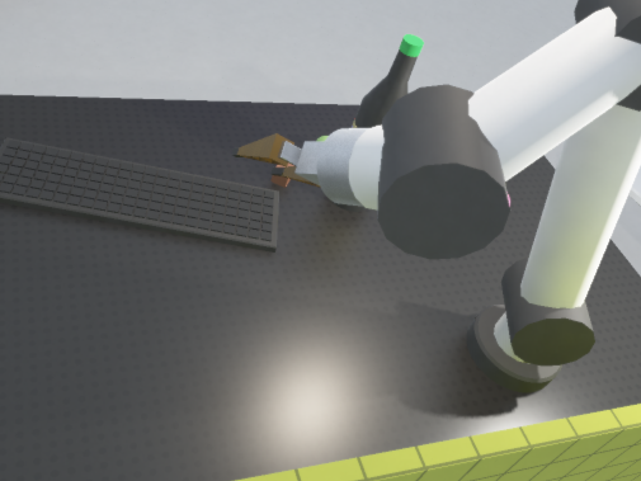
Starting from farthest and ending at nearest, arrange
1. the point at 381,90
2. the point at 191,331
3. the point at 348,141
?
the point at 381,90 > the point at 191,331 > the point at 348,141

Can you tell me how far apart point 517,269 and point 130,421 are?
545mm

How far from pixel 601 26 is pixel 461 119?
0.527ft

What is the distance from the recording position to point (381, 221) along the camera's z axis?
0.530 m

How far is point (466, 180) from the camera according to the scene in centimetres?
49.4

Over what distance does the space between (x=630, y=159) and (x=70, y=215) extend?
71.8cm

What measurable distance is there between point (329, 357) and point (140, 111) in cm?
56.7

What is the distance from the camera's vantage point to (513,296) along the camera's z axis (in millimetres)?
884

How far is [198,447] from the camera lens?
2.406 ft

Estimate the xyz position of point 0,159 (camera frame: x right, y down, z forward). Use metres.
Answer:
(-0.473, -0.120, 0.932)

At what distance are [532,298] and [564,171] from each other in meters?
0.197

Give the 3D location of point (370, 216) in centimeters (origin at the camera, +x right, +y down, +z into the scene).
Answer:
(8.3, -4.1, 109.6)

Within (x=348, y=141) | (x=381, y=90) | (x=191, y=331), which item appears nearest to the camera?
(x=348, y=141)

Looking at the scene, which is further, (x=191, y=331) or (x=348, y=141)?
(x=191, y=331)

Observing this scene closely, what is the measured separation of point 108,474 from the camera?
26.93 inches

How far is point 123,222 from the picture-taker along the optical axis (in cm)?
92.6

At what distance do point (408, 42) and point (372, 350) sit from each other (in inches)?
16.94

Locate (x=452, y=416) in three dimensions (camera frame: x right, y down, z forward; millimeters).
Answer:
(174, 233, 861)

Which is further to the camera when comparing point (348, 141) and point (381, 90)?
point (381, 90)

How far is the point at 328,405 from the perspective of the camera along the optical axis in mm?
820

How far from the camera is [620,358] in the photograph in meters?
1.024

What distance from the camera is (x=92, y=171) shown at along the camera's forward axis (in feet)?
3.182

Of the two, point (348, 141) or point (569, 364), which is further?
point (569, 364)
